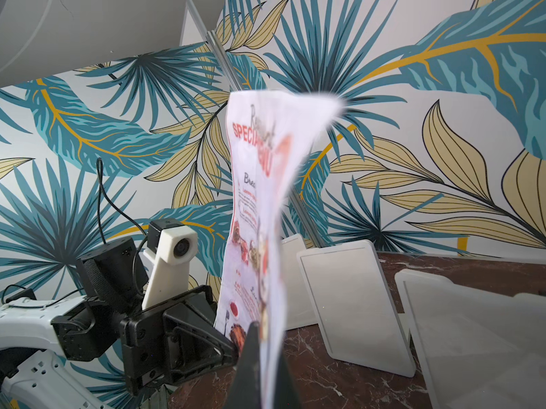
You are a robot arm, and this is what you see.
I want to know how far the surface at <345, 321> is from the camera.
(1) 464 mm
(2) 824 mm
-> (1)
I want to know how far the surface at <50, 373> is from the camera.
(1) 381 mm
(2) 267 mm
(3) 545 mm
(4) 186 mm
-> (1)
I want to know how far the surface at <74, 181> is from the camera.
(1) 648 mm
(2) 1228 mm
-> (1)
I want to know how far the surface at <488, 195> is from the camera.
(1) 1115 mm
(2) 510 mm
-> (2)
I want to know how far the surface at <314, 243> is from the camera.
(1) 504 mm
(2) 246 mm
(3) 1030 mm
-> (3)
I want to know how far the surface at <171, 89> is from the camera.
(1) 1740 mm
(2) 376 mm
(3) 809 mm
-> (3)
